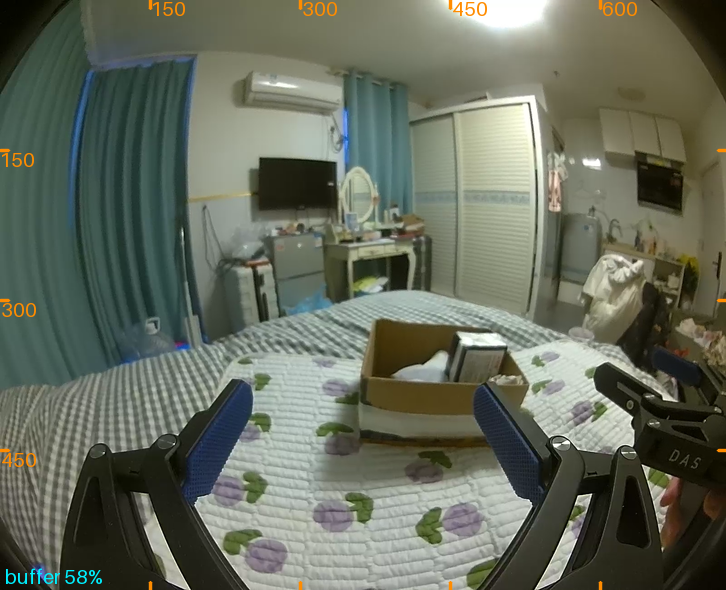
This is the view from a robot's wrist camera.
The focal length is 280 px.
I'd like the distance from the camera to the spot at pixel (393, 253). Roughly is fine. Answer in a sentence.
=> The camera sees the spot at pixel (393, 253) at a depth of 8 feet.
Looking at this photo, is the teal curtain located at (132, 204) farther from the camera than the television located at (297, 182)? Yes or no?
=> No
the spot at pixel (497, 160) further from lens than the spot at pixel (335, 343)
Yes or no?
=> Yes
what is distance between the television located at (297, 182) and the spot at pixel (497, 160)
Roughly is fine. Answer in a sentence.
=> The real-world distance between the television located at (297, 182) and the spot at pixel (497, 160) is approximately 6 feet.
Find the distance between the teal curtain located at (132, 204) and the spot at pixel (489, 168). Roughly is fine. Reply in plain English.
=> Straight-line distance, the teal curtain located at (132, 204) to the spot at pixel (489, 168): 10 feet.
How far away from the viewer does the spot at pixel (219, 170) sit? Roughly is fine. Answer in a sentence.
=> The image puts the spot at pixel (219, 170) at a depth of 6 feet.
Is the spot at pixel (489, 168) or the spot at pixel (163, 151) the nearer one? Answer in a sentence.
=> For the spot at pixel (489, 168) versus the spot at pixel (163, 151), closer to the camera is the spot at pixel (163, 151).
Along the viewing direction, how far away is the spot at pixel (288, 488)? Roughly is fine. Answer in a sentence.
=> Along the camera's viewing axis, the spot at pixel (288, 488) is 1 foot out.
